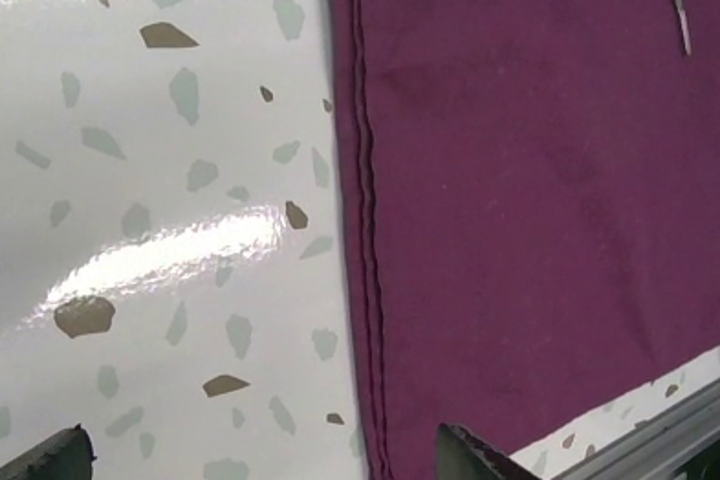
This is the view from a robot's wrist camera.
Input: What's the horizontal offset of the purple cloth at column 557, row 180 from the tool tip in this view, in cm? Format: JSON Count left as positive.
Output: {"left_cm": -12.5}
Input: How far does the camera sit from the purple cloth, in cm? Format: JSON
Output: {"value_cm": 32.4}
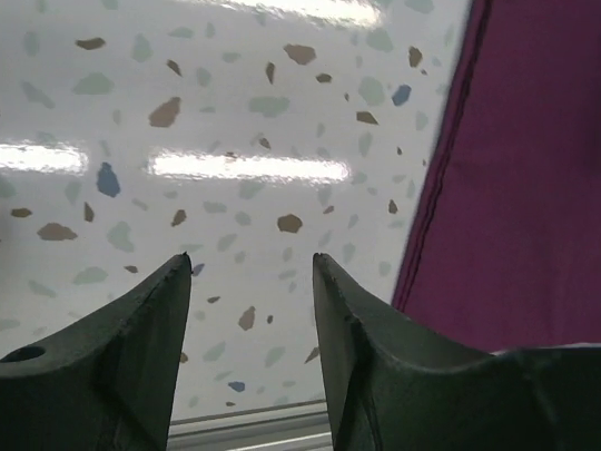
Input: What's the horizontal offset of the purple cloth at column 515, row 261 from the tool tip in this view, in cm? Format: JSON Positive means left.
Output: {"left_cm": -22.4}
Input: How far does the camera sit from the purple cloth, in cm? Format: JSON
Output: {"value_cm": 38.6}
